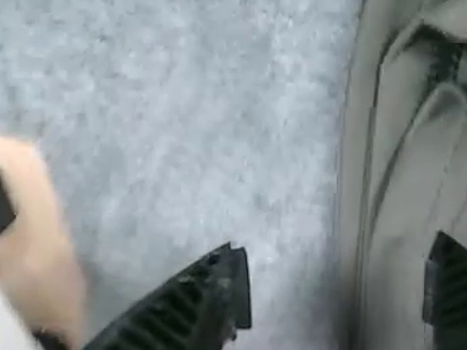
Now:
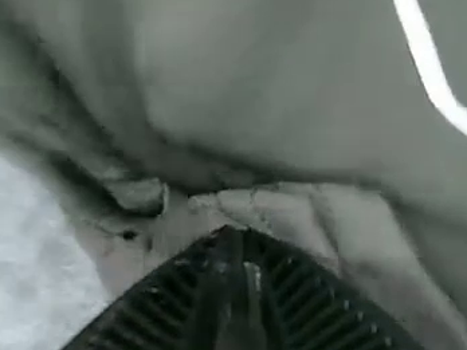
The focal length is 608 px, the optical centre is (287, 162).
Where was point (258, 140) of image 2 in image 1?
out of view
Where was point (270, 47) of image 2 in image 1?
out of view
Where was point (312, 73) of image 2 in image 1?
out of view
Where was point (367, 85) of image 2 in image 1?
out of view
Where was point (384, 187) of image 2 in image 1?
out of view
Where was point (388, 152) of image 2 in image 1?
out of view
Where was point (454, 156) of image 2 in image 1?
out of view
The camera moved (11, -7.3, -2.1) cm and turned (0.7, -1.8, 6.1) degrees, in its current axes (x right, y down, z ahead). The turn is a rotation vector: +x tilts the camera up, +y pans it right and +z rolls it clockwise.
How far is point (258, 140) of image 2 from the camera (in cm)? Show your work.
In image 1: out of view, so can't triangulate
Estimated depth: about 11.9 cm
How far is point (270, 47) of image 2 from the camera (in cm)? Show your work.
In image 1: out of view, so can't triangulate
Estimated depth: about 11.1 cm
